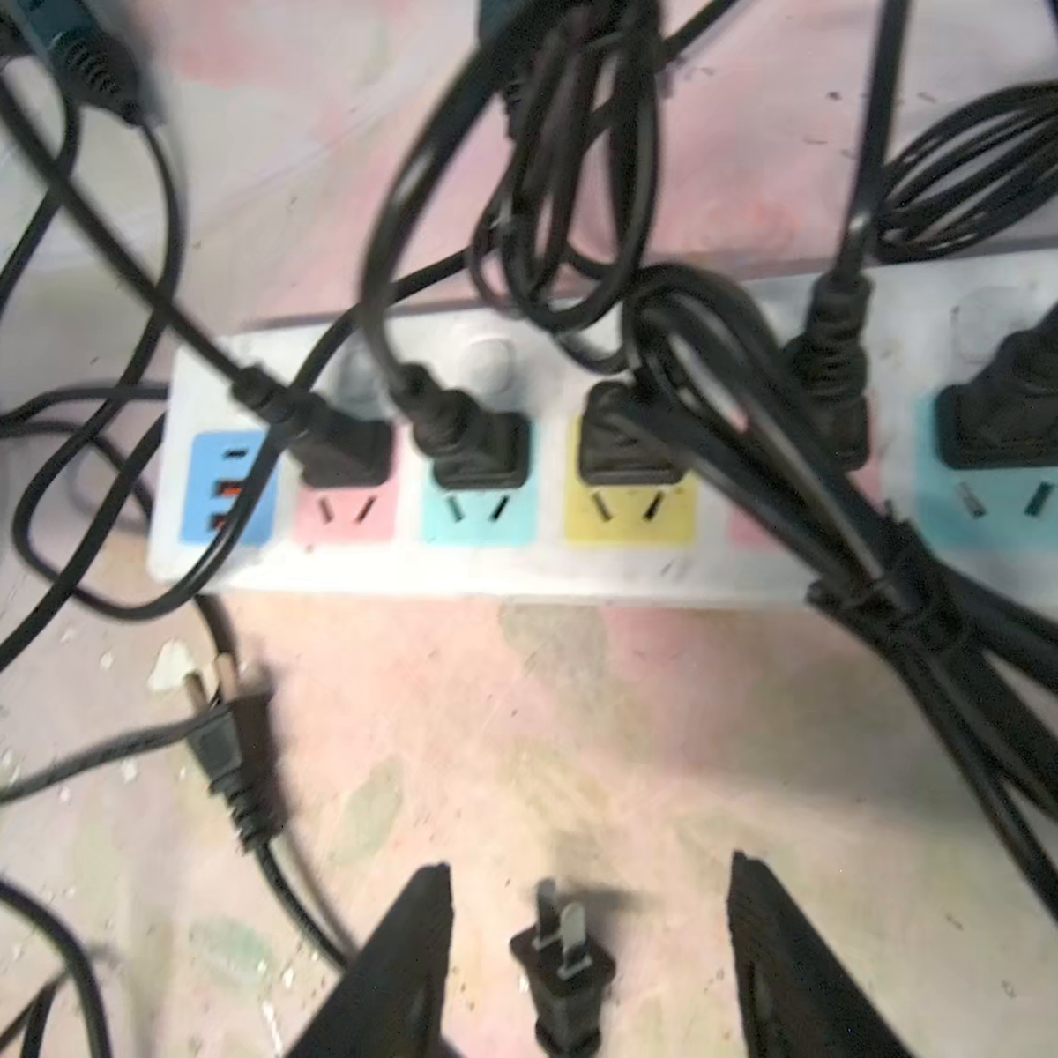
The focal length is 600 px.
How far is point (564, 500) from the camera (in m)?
0.158
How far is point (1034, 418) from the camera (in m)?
0.119
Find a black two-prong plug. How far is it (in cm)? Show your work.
Position in the image: (569, 964)
Opposite edges: (528, 980), (610, 956)
Span in the image = √((610 − 528)² + (980 − 956)²) = 85 px
Real span ≈ 2.2 cm
Depth = focal length × real span ÷ span in the image = 600 × 2.2 ÷ 85 = 15.5 cm
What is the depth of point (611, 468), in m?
0.148
